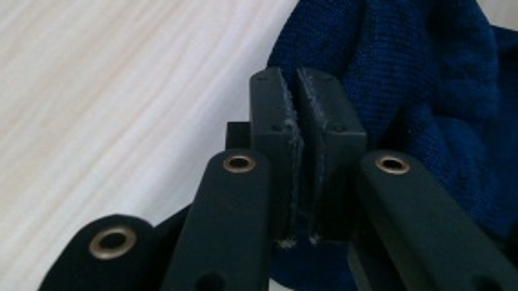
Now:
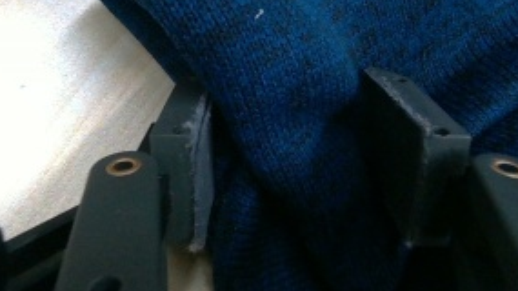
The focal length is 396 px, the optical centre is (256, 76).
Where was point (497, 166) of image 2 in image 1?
on the gripper
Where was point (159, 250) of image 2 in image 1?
on the gripper
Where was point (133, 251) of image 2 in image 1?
on the gripper
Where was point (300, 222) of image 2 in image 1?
out of view
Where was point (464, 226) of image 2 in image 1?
on the gripper
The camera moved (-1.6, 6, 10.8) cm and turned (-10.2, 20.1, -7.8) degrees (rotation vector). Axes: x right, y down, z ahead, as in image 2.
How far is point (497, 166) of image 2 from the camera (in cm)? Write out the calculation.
Match in image 1: it moves with the camera, so can't triangulate
Depth by eye ~ 6.7 cm
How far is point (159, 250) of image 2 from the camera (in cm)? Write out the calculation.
Match in image 1: it moves with the camera, so can't triangulate
Depth by eye ~ 5.1 cm
